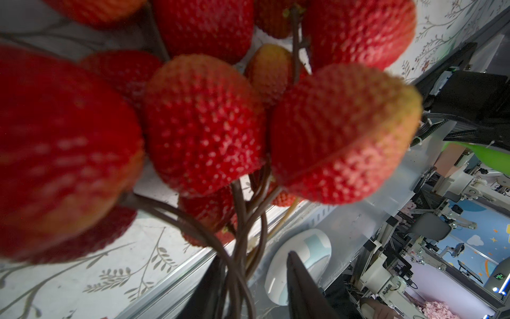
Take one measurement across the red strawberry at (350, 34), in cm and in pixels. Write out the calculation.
True size ≈ 3.7 cm
Edge pixels: (304, 35), (414, 34)
Apparent size = √((414 − 304)² + (35 − 34)²) = 110 px
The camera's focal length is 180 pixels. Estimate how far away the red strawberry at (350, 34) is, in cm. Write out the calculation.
Depth = focal length × true size ÷ apparent size = 180 × 3.7 ÷ 110 = 6.1 cm
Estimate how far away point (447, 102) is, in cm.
25.9
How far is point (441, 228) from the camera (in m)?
2.02
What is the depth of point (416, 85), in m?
0.25
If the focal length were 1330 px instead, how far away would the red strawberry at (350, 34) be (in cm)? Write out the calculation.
Depth = focal length × true size ÷ apparent size = 1330 × 3.7 ÷ 110 = 44.7 cm
